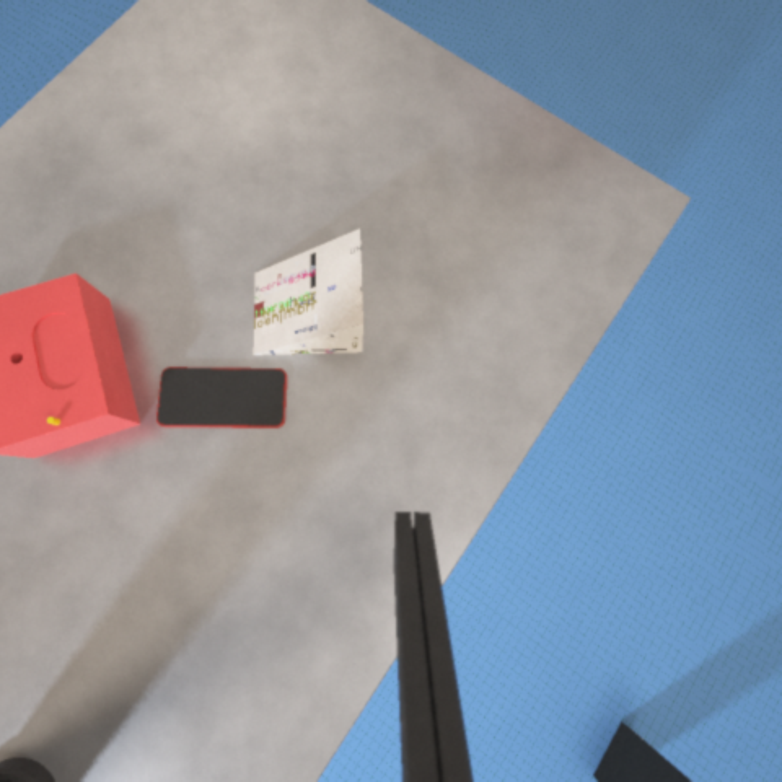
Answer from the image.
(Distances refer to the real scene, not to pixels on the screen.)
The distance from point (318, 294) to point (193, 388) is 176 millimeters.
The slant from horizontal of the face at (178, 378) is 0°.
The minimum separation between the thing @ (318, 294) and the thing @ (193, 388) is 17 millimeters.
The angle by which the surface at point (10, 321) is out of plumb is 90°.
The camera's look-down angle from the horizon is 77°.
